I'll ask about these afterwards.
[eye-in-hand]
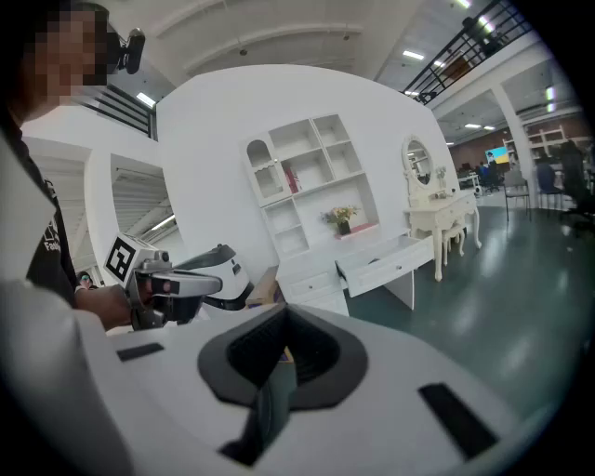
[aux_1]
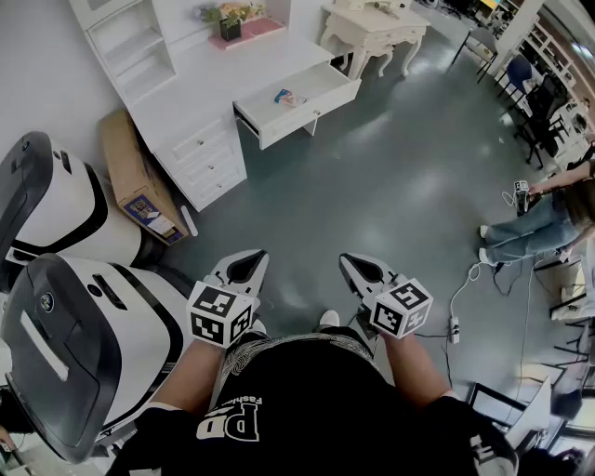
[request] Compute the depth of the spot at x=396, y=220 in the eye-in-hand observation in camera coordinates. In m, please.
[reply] 1.41 m
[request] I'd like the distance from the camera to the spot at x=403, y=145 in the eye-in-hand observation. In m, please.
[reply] 1.25 m
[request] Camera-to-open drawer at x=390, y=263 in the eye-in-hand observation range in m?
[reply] 0.65 m
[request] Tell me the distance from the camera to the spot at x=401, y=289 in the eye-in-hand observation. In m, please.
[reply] 1.07 m
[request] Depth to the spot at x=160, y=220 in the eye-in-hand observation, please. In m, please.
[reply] 2.71 m
